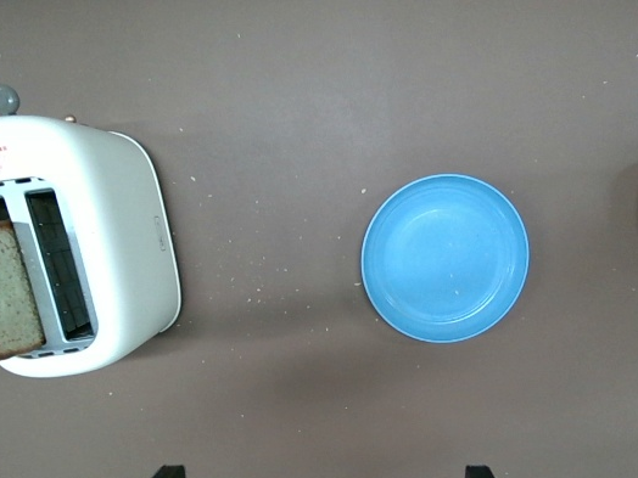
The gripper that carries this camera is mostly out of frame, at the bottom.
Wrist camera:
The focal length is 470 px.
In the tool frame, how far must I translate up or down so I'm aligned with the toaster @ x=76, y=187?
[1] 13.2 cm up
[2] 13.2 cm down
1
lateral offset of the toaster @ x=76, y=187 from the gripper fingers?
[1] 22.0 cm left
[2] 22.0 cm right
1
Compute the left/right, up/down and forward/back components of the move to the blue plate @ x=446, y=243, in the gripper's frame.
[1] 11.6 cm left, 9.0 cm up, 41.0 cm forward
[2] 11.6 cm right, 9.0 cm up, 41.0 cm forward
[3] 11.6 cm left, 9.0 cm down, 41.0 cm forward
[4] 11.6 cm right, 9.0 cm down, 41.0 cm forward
2
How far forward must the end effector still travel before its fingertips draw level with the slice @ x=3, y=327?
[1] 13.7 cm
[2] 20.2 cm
2
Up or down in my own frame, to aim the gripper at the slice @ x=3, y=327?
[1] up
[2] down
1
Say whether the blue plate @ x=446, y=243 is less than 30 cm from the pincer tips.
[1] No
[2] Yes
1
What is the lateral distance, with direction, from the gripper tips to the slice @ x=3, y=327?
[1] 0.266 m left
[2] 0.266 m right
1
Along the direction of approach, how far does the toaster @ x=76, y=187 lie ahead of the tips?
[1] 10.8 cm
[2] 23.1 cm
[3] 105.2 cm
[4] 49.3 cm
2
